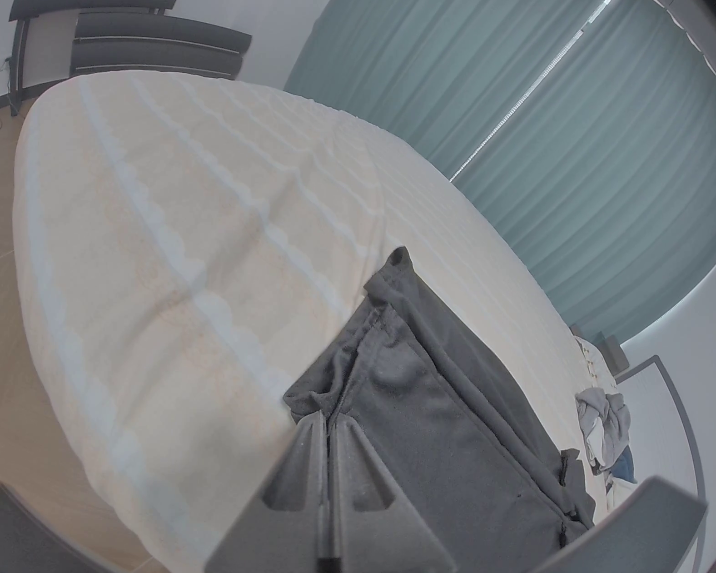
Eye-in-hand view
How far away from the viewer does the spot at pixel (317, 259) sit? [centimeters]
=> 18.6
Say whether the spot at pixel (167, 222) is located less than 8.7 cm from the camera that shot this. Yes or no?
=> No.
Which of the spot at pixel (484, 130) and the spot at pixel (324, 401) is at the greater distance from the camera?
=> spot at pixel (484, 130)
